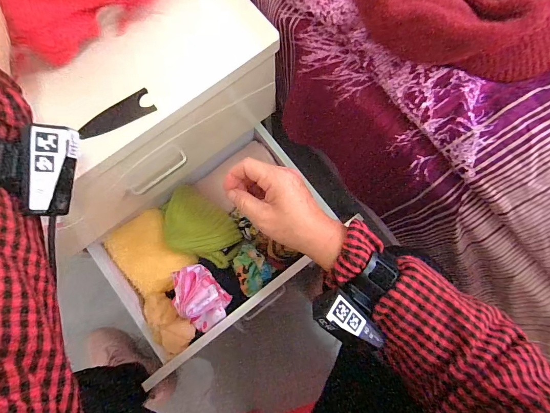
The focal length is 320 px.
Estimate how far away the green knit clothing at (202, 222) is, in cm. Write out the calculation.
Edge pixels: (164, 204), (234, 255)
Physical size ≈ 16.8 cm
Size in pixels = √((234 - 164)² + (255 - 204)²) = 87 px
Distance = focal length × physical size / size in pixels = 320 × 16.8 / 87 = 61.8 cm
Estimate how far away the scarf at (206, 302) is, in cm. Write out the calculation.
Edge pixels: (176, 272), (219, 322)
Physical size ≈ 11.5 cm
Size in pixels = √((219 - 176)² + (322 - 272)²) = 66 px
Distance = focal length × physical size / size in pixels = 320 × 11.5 / 66 = 55.8 cm
